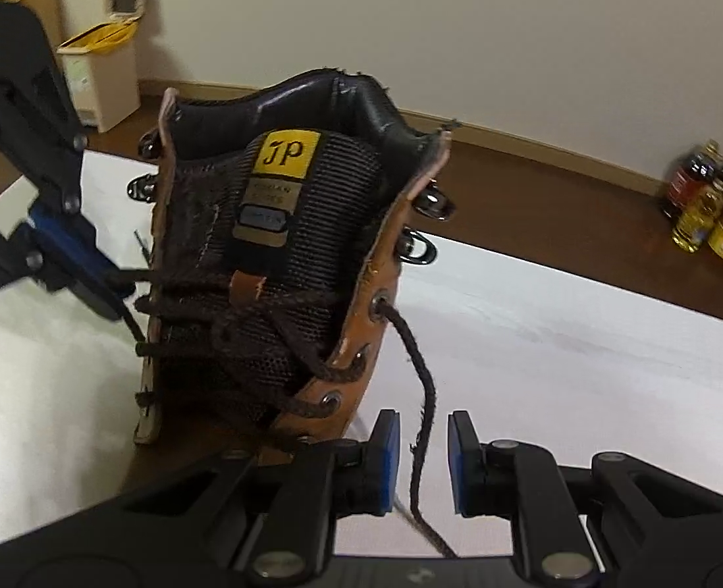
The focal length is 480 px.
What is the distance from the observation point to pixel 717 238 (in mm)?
1472

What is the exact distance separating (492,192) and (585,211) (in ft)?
1.157

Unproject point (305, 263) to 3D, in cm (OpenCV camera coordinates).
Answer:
(-2.3, -1.3, 20.3)

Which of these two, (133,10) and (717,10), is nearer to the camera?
(717,10)

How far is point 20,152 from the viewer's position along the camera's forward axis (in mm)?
182

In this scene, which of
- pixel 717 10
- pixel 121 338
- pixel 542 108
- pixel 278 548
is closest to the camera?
pixel 278 548

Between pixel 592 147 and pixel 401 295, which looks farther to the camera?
pixel 592 147

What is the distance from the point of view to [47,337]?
33.1 cm

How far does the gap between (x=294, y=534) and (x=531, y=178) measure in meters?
1.881

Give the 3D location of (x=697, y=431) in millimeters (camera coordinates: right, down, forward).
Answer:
(260, 108, 310)

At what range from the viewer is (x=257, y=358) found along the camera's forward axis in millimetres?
206

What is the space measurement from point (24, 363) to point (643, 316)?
516 millimetres

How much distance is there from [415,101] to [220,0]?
928 millimetres

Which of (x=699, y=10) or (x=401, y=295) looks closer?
(x=401, y=295)

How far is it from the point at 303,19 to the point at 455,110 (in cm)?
70.6

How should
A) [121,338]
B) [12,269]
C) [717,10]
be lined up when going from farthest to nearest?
[717,10] → [121,338] → [12,269]

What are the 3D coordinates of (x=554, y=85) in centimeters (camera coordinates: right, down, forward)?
(69.1, -78.1, 160.8)

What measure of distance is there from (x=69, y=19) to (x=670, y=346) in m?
2.764

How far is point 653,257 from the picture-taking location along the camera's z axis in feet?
4.933

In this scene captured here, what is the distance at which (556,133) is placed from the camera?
5.740 ft

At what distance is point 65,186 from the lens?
0.658 feet

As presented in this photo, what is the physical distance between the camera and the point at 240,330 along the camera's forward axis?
203mm

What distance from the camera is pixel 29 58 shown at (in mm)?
178
